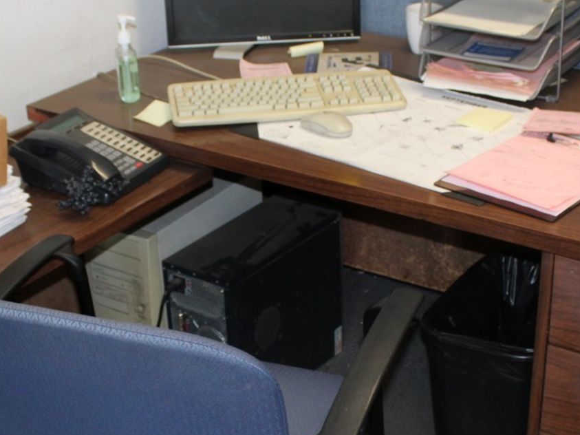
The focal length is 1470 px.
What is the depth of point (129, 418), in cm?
184.5
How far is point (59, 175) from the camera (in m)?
2.50
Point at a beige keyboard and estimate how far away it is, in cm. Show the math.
Position in the image: (283, 97)
Edge pixels: (169, 104), (402, 91)
Size in the image = √((402 − 169)² + (104 − 91)²) = 233 px
True size ≈ 42.0 cm
Distance = focal length × true size / size in the image = 1470 × 42.0 / 233 = 265.0 cm
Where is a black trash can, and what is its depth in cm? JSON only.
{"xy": [482, 374], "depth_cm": 251.6}
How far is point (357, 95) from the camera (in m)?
2.65
